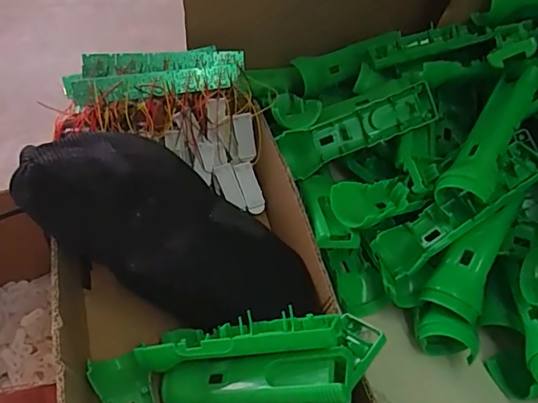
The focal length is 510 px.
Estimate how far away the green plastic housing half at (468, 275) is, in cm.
45.9
